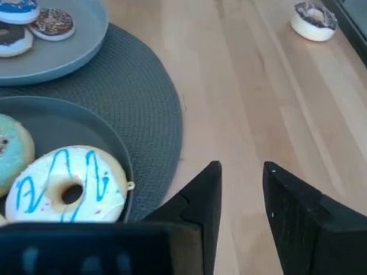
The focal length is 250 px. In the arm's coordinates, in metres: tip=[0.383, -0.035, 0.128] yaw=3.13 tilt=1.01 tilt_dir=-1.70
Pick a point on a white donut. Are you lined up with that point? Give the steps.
White donut: at (66, 192)
Going straight down, the gripper lands at: (202, 248)
Offset right in the image ≈ -0.117 m
Offset up in the image ≈ 0.034 m
Image right, in the arm's axes = (cos(yaw), sin(yaw)) = (cos(3.13), sin(3.13)) = (-1.000, 0.012)
Image up, in the arm's axes = (-sin(yaw), cos(yaw)) = (-0.012, -1.000)
Move = offset right * image right + offset up * image up = -0.117 * (-1.000, 0.012) + 0.034 * (-0.012, -1.000) = (0.117, -0.035) m
New position = tip + move = (0.383, -0.035) + (0.117, -0.035) = (0.500, -0.070) m
Length of the move = sqrt(0.117^2 + (-0.035)^2) = 0.122 m
Lined up (within 0.02 m)? 0.122 >= 0.02, so no
